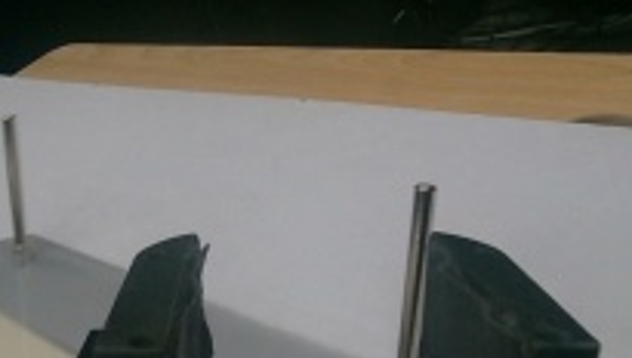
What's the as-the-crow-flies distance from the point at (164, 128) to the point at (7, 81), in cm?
About 24.0 cm, straight-line.
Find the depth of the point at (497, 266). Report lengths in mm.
It's roughly 92 mm from the lens.
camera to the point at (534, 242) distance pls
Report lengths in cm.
Somewhere near 25.1 cm.
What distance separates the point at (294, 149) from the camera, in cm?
Somewhere near 35.1 cm.
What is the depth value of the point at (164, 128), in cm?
That's 41.2 cm.
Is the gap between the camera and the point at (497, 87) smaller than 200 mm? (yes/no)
no
